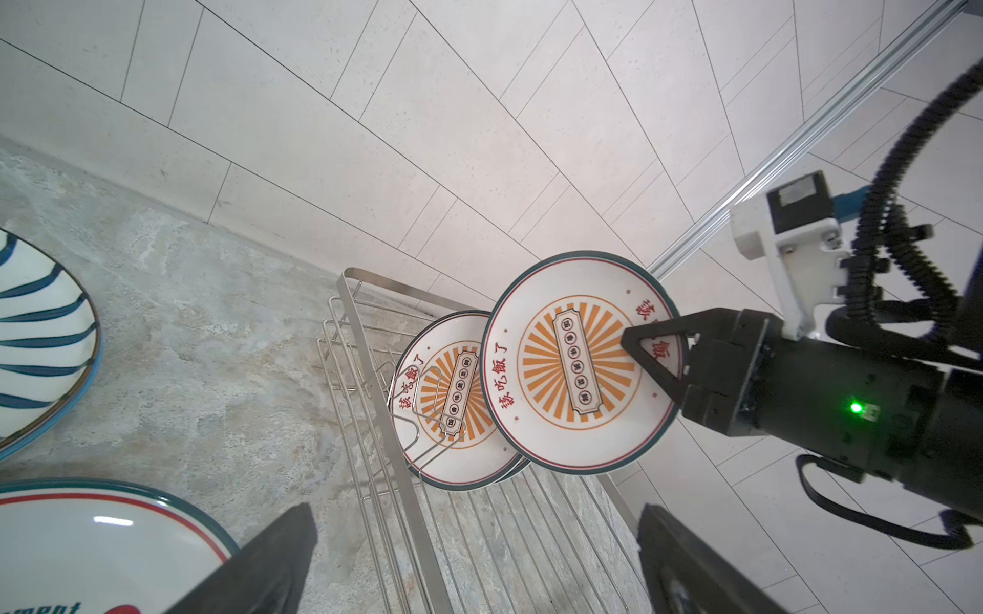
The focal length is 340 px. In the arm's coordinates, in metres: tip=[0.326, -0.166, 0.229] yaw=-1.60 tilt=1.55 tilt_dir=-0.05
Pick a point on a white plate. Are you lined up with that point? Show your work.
White plate: pixel (458, 453)
Going straight down, the gripper lands: below the picture
Gap right in the picture ≈ 0.105 m
Gap up in the picture ≈ 0.193 m
Picture right, in the arm's axes = (cos(yaw), sin(yaw)) = (cos(-1.60), sin(-1.60)) = (-0.029, -1.000)
Picture up, in the arm's axes = (-sin(yaw), cos(yaw)) = (1.000, -0.029)
Move = gap right × picture right + gap up × picture up = 0.105 × (-0.029, -1.000) + 0.193 × (1.000, -0.029) = (0.190, -0.111) m
Goal = tip + move = (0.326, -0.166) + (0.190, -0.111) = (0.516, -0.277) m
Distance to move = √(0.190² + (-0.111)²) = 0.220 m
Lined up (within 0.02 m)? 0.220 ≥ 0.02, so no
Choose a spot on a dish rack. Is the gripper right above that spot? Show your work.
Dish rack: pixel (527, 544)
Going straight down, the gripper lands: below the picture
Gap right in the picture ≈ 0.266 m
Gap up in the picture ≈ 0.197 m
Picture right, in the arm's axes = (cos(yaw), sin(yaw)) = (cos(-1.60), sin(-1.60)) = (-0.029, -1.000)
Picture up, in the arm's axes = (-sin(yaw), cos(yaw)) = (1.000, -0.029)
Move = gap right × picture right + gap up × picture up = 0.266 × (-0.029, -1.000) + 0.197 × (1.000, -0.029) = (0.189, -0.272) m
Goal = tip + move = (0.326, -0.166) + (0.189, -0.272) = (0.515, -0.438) m
Distance to move = √(0.189² + (-0.272)²) = 0.331 m
Lined up (within 0.02 m)? 0.331 ≥ 0.02, so no
